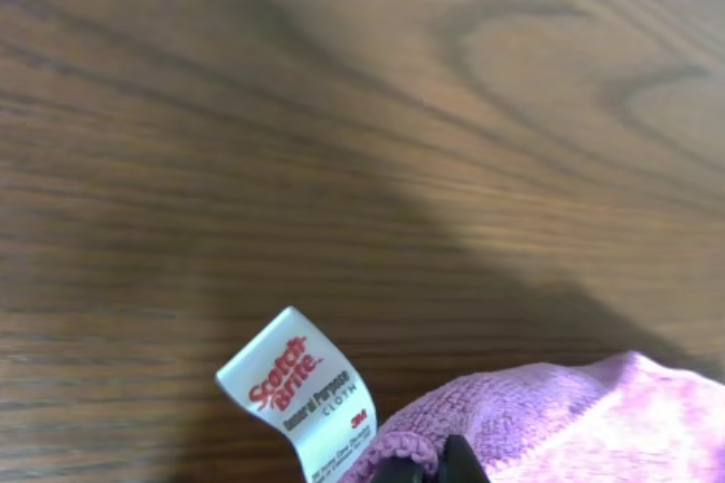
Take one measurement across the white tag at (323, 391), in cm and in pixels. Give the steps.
True size ≈ 3.0 cm
Endpoints: (275, 426), (355, 369)
Apparent size = √((355 - 275)² + (426 - 369)²) = 98 px
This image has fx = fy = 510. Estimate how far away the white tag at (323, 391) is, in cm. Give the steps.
Depth = focal length · true size / apparent size = 510 · 3.0 / 98 = 15.6 cm
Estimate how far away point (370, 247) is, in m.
0.184
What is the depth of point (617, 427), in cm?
24.0
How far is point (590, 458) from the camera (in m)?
0.232
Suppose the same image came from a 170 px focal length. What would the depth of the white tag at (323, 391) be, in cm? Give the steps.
Depth = focal length · true size / apparent size = 170 · 3.0 / 98 = 5.2 cm
